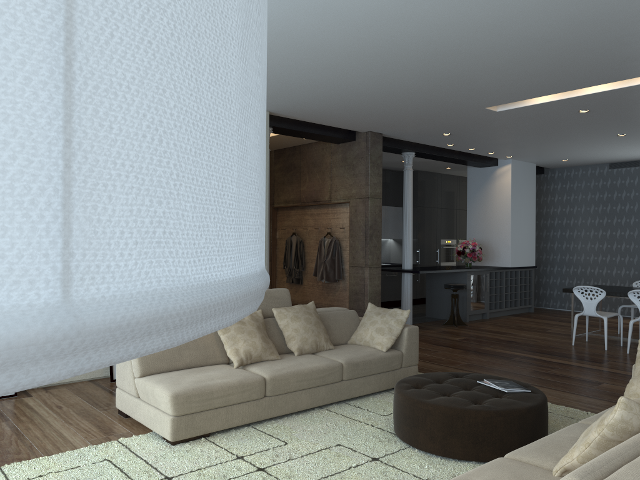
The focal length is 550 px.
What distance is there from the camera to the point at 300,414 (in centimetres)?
438

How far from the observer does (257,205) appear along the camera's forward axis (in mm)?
253

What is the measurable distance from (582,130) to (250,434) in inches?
253

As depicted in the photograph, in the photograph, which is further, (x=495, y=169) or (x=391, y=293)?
(x=391, y=293)

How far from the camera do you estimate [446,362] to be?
6.45 metres

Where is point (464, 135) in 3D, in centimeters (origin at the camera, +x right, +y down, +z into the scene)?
(217, -156, 831)

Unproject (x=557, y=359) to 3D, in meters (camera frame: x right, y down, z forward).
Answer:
(2.86, 1.44, 6.66)

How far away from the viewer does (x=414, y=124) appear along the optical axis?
7520mm

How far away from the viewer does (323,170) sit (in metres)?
8.79

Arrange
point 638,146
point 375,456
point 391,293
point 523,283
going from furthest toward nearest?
point 391,293 > point 523,283 > point 638,146 > point 375,456

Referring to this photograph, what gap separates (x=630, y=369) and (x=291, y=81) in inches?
192

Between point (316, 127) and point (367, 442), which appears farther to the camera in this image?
point (316, 127)

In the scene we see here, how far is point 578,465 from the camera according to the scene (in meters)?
2.32

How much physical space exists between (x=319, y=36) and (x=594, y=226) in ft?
29.1

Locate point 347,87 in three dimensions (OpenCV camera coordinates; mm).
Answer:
(284, -1588, 5783)

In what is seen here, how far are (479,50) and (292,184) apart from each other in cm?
515

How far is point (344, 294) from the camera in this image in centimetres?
855

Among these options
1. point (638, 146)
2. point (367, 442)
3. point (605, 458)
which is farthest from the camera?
point (638, 146)

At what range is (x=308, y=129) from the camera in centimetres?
765

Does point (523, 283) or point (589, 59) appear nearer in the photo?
point (589, 59)

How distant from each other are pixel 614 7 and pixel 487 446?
9.93ft

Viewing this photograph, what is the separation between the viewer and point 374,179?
8.09m

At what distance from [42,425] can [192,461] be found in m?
1.45
